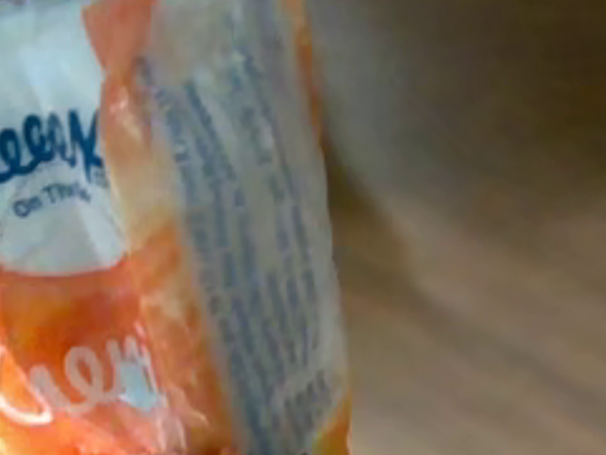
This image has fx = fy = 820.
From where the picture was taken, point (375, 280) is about 0.146 m away.
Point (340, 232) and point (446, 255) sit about 0.021 m from each other.
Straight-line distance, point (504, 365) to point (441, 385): 0.013 m.
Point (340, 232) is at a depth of 0.148 m.
